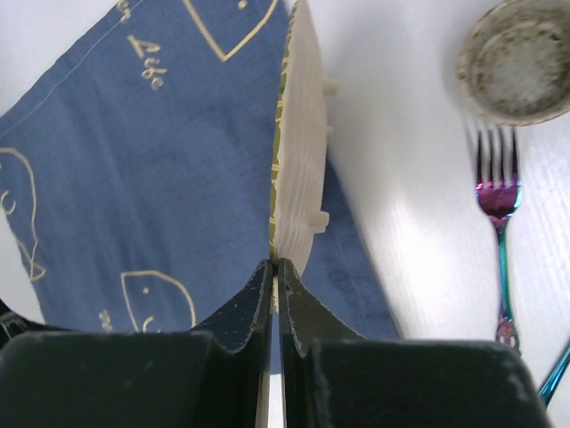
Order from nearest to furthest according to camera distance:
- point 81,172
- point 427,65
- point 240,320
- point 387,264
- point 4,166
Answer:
1. point 240,320
2. point 427,65
3. point 387,264
4. point 81,172
5. point 4,166

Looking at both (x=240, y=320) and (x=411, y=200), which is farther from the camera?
(x=411, y=200)

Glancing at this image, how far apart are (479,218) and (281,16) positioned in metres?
0.22

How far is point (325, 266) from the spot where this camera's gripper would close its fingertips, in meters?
0.17

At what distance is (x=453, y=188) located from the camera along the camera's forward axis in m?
0.26

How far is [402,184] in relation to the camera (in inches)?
10.71

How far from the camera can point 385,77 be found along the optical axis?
10.35 inches

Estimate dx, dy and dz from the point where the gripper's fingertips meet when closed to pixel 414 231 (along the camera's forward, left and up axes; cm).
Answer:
(12.6, -10.6, 0.9)

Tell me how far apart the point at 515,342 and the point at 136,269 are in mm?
395

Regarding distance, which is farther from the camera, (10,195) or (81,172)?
(10,195)

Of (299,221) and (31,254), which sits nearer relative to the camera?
(299,221)

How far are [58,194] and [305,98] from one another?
1.449 ft

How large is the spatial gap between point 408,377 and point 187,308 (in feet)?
1.32

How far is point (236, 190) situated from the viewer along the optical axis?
338 millimetres

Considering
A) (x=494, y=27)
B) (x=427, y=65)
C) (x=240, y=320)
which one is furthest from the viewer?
(x=427, y=65)

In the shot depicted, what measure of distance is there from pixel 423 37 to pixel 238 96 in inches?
6.29

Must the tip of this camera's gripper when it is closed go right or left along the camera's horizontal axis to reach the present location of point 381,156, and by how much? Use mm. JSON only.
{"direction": "right", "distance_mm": 80}

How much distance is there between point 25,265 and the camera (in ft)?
1.80

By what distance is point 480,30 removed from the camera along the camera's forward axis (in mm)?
213

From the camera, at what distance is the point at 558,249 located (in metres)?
0.23

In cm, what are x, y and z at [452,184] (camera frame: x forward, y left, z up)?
(25.6, -12.4, 2.4)

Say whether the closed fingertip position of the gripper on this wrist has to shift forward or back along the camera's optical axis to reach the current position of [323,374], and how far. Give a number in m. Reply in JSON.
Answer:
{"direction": "back", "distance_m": 0.117}

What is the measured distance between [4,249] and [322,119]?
2.043 ft

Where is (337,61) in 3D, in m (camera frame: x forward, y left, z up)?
(0.277, -0.042, 0.123)

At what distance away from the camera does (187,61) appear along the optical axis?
1.107ft

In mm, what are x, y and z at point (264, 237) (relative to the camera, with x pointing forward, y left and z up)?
(335, 19, -20)

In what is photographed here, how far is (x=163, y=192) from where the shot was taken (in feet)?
1.26
